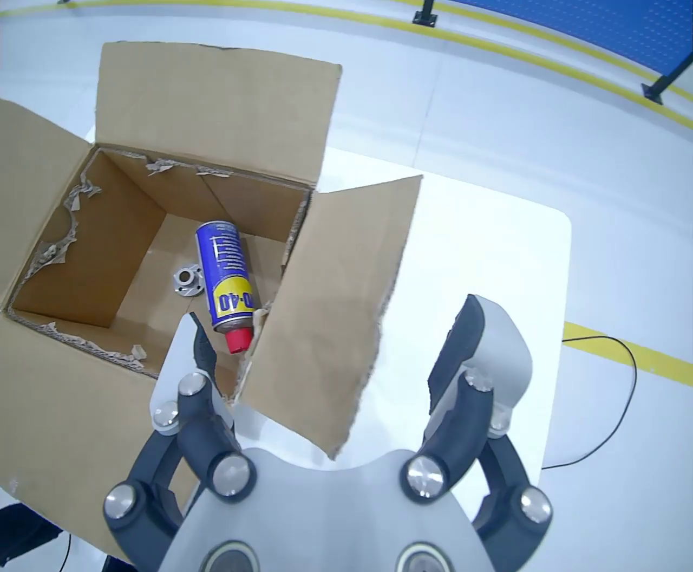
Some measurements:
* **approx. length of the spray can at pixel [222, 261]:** 19.5 cm.
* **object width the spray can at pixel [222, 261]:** 5.8 cm.
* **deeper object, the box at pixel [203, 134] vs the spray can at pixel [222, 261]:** The spray can.
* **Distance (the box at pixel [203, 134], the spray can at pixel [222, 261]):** 16.3 cm.
